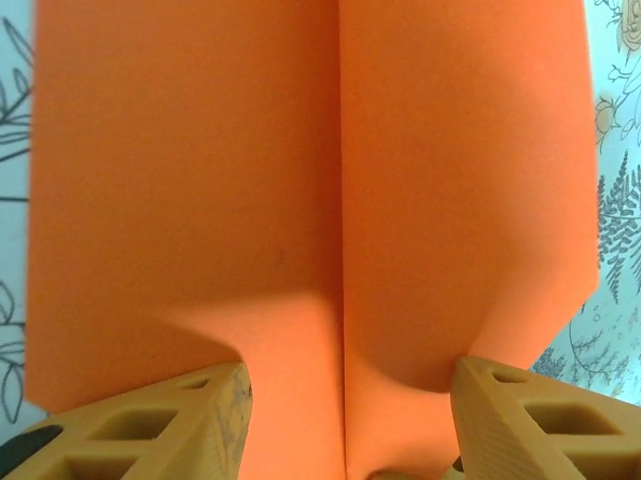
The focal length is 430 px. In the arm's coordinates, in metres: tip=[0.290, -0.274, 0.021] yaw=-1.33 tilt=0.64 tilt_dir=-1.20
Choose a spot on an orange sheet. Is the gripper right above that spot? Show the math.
Orange sheet: pixel (199, 240)
Spot straight below the gripper: (319, 352)
Offset right in the picture ≈ -0.024 m
Offset up in the picture ≈ 0.036 m
Picture right, in the arm's axes = (cos(yaw), sin(yaw)) = (cos(-1.33), sin(-1.33)) = (0.238, -0.971)
Picture up, in the arm's axes = (-sin(yaw), cos(yaw)) = (0.971, 0.238)
Move = offset right × picture right + offset up × picture up = -0.024 × (0.238, -0.971) + 0.036 × (0.971, 0.238) = (0.029, 0.032) m
Target = tip + move = (0.290, -0.274) + (0.029, 0.032) = (0.319, -0.242) m
Length of the move = √(0.029² + 0.032²) = 0.043 m
Lined up (within 0.02 m)? 0.043 ≥ 0.02, so no
